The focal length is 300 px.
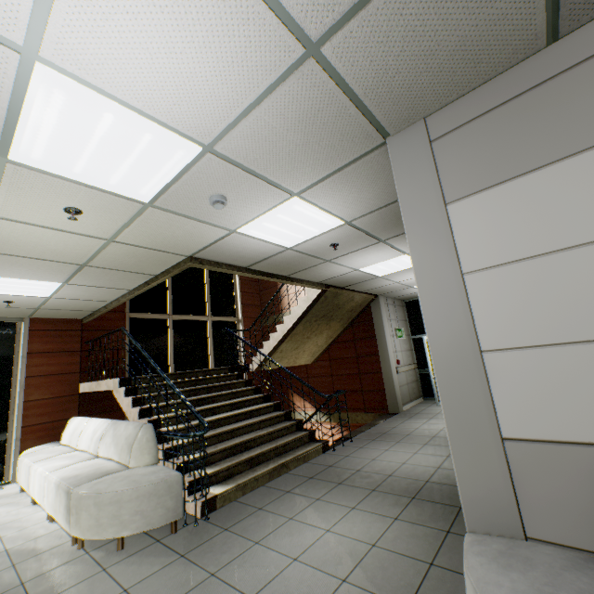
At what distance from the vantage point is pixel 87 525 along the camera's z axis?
3.06 meters

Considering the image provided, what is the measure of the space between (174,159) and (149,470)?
340cm

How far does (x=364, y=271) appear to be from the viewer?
19.8 feet

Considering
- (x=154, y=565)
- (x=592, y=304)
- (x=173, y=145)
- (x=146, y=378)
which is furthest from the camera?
(x=146, y=378)

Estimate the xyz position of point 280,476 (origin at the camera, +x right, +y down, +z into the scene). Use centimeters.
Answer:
(-25, 274, 453)

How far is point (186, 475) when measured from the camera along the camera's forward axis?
13.1ft

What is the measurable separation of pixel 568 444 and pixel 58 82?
332 centimetres

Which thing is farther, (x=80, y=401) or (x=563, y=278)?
(x=80, y=401)

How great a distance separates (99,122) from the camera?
1.89m

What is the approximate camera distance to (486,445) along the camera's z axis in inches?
68.8

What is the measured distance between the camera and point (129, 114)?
73.0 inches

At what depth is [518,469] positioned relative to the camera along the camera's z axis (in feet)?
5.47

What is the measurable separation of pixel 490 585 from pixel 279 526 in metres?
2.39

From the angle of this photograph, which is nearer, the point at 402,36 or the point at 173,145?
the point at 402,36

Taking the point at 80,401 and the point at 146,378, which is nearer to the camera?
the point at 146,378

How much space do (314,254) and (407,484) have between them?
3.39 meters

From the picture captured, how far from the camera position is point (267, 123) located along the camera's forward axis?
80.7 inches

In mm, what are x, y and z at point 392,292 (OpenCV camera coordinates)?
(2758, -121, 8609)

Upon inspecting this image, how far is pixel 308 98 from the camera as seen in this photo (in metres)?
1.89

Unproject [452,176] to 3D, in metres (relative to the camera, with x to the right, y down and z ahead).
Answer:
(1.06, -0.82, 2.03)

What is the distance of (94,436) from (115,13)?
5498 mm

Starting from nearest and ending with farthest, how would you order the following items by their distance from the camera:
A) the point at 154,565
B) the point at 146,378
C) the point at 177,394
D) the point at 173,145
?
the point at 173,145 → the point at 154,565 → the point at 177,394 → the point at 146,378

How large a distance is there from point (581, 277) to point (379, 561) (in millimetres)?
2579
